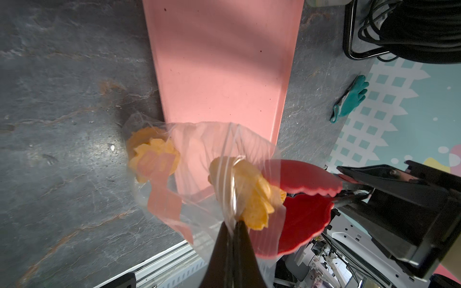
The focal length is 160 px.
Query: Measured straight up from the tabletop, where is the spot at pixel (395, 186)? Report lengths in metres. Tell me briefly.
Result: Its height is 0.196 m.
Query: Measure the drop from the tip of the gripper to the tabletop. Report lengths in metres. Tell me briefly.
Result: The tips are 0.142 m up.
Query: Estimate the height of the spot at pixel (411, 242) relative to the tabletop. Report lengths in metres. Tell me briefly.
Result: It's 0.227 m up.
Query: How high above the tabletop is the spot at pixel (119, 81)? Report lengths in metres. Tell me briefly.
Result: It's 0.000 m up.
